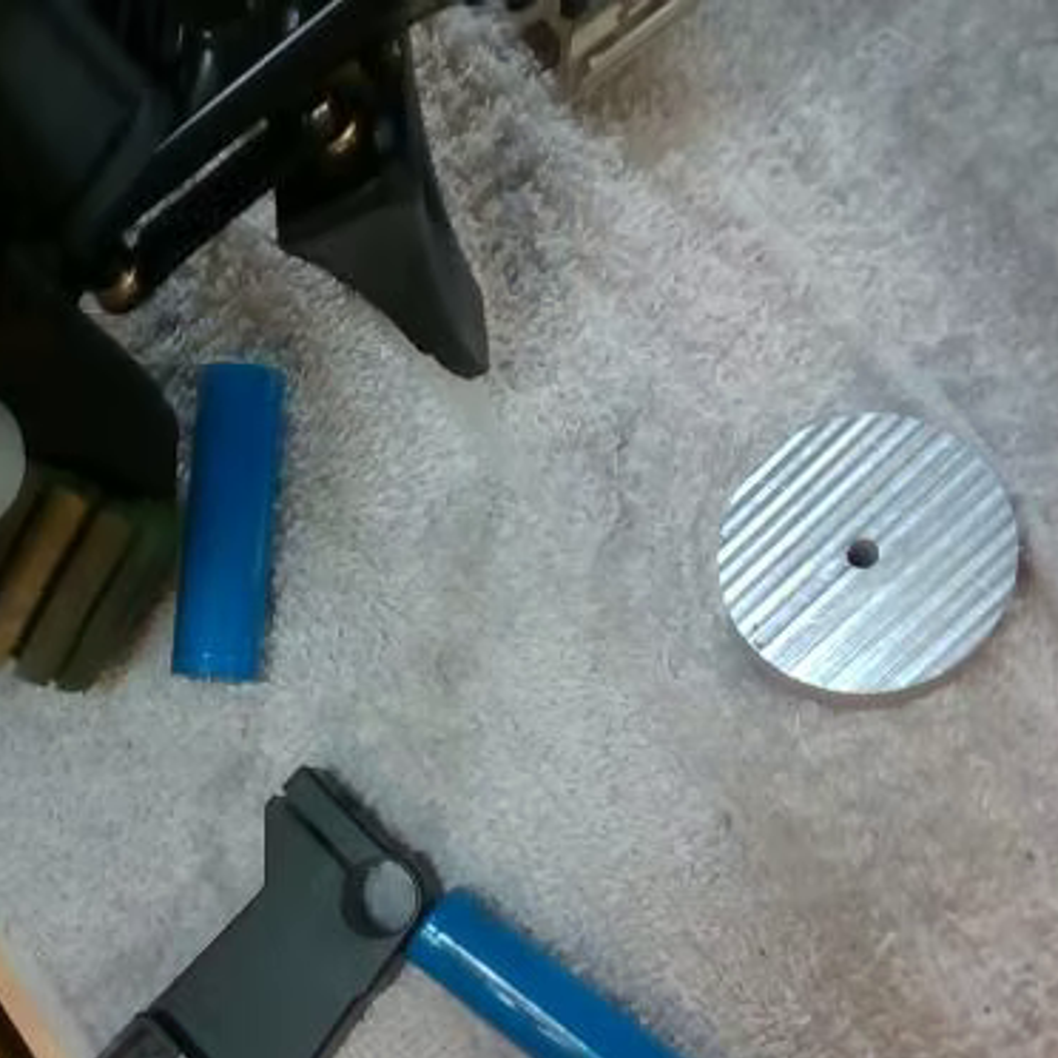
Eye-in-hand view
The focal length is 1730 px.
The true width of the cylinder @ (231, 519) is 19 mm.
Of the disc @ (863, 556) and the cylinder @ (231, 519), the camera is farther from the cylinder.
